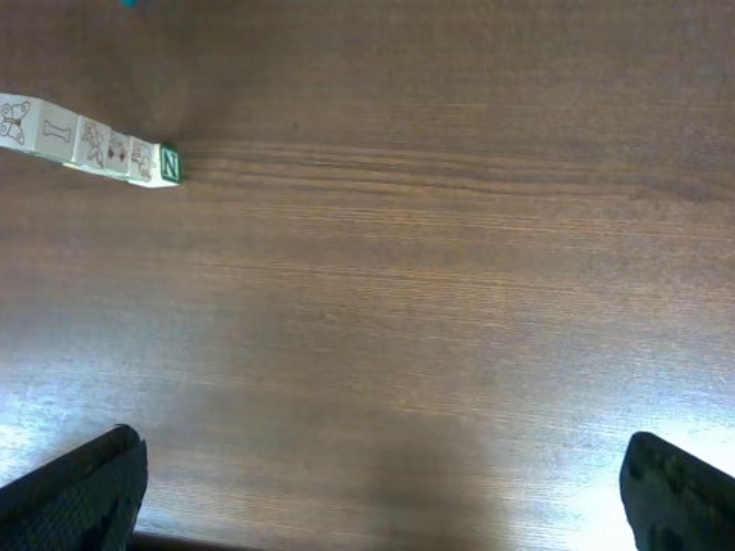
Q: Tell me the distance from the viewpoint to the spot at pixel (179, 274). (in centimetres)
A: 44.2 centimetres.
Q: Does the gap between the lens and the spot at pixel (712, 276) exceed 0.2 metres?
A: yep
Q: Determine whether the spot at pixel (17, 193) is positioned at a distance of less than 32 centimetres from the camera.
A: nope
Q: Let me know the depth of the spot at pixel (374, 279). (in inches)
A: The spot at pixel (374, 279) sits about 16.1 inches away.
